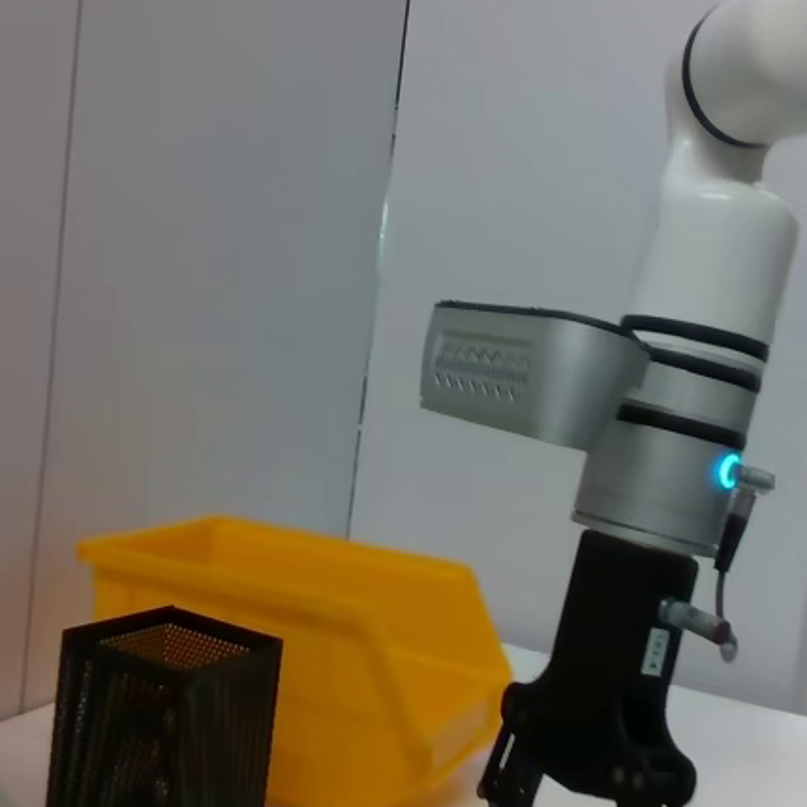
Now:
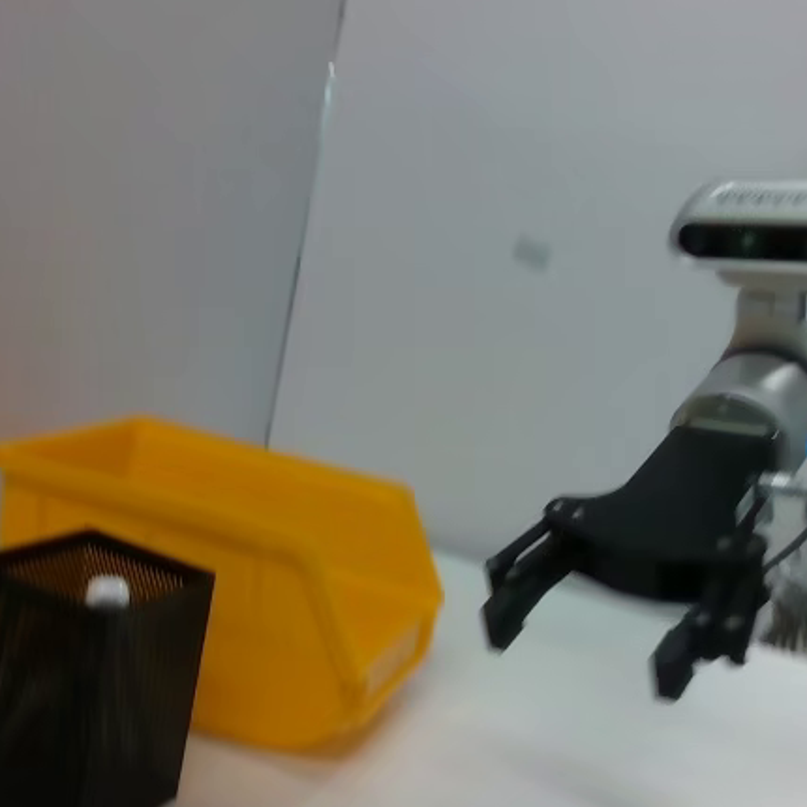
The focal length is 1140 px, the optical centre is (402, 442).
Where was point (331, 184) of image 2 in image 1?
[393, 301]
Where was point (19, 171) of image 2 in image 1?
[106, 299]
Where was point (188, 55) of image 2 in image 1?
[254, 191]
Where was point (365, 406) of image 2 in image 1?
[436, 506]
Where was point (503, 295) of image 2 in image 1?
hidden
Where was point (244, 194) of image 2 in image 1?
[312, 313]
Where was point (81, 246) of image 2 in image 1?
[163, 364]
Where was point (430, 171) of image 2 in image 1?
[485, 282]
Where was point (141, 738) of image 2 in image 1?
[220, 796]
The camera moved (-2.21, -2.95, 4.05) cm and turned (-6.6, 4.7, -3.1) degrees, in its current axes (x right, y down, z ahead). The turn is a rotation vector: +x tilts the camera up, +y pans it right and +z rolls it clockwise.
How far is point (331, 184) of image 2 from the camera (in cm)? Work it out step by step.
In image 1: (393, 301)
Lens distortion: small
Corrected for the turn = (393, 301) rotated by (6.6, -4.7, 3.1) degrees = (309, 161)
Parallax in y = 161 - 184 = -23 px
Pixels from centre = 161 - 442 = -281 px
Depth = (focal length * move down - pixels from centre * move ahead) / parallax = (1140 * (-2.95) - (-281) * 4.05) / (-23) = (-3363 - (-1138.05)) / (-23) = -2224.95 / (-23) = 96.7 cm
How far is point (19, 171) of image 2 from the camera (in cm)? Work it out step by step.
In image 1: (106, 299)
Lens distortion: small
Corrected for the turn = (106, 299) rotated by (6.6, -4.7, 3.1) degrees = (8, 138)
Parallax in y = 138 - 171 = -33 px
Pixels from centre = 138 - 442 = -304 px
Depth = (focal length * move down - pixels from centre * move ahead) / parallax = (1140 * (-2.95) - (-304) * 4.05) / (-33) = (-3363 - (-1231.2)) / (-33) = -2131.8 / (-33) = 64.6 cm
